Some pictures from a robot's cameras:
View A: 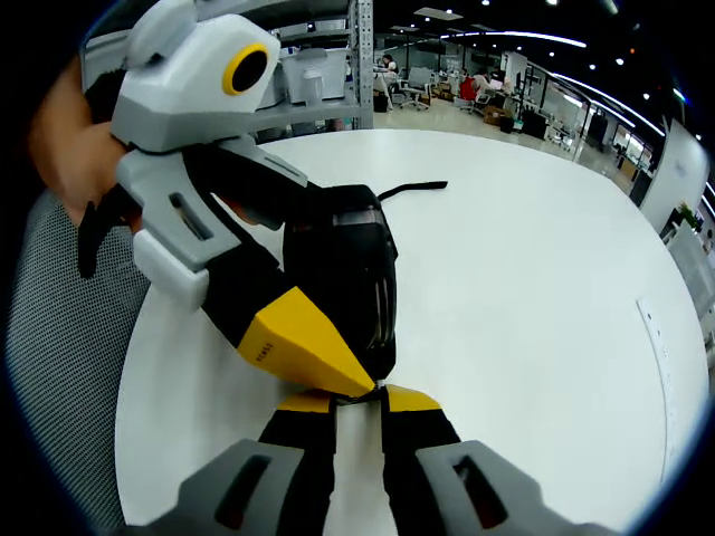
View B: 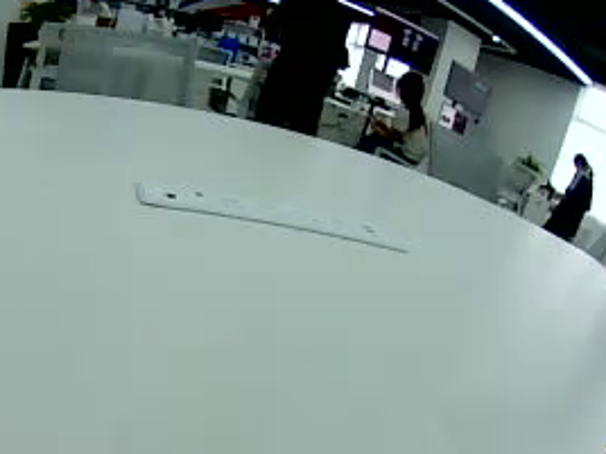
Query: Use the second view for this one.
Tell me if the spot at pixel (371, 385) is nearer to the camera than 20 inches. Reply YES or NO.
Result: YES.
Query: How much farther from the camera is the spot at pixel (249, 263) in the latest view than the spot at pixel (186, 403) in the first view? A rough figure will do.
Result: 10 inches.
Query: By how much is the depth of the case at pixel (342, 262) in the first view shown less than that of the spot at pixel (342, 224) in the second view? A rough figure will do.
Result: 18 inches.
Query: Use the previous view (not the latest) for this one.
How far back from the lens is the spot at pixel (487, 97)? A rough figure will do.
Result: Approximately 113 inches.
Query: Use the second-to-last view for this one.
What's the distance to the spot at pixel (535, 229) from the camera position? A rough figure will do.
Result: Approximately 8 inches.
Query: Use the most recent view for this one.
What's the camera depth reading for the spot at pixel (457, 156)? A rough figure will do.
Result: Approximately 62 inches.
